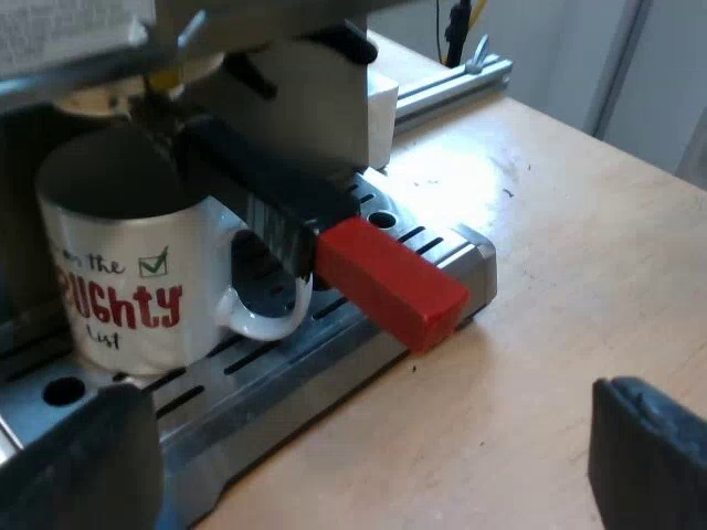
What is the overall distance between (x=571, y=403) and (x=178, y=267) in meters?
0.26

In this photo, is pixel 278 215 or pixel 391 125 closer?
pixel 278 215

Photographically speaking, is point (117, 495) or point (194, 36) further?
point (194, 36)

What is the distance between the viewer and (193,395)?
0.33 meters

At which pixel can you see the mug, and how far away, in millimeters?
(133, 276), 285 millimeters

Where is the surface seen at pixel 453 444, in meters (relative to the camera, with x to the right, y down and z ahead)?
(0.052, 0.093, 0.384)

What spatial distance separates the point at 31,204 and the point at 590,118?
1.24 metres

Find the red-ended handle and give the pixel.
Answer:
(388, 282)

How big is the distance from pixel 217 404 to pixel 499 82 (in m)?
0.56

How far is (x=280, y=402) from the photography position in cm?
33.5

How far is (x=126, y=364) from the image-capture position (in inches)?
12.72

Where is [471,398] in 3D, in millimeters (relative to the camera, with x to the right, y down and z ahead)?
(67, 71, 411)

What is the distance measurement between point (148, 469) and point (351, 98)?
0.37m

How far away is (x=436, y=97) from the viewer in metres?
0.67

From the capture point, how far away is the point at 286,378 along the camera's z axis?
341mm

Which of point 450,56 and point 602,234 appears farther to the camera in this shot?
point 450,56

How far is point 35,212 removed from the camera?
32.3 centimetres

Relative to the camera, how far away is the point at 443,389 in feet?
1.36

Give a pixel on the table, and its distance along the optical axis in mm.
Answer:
[552, 276], 512 mm

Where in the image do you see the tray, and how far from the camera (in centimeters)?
(331, 354), 35.9 centimeters

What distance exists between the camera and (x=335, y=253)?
20.1 centimetres
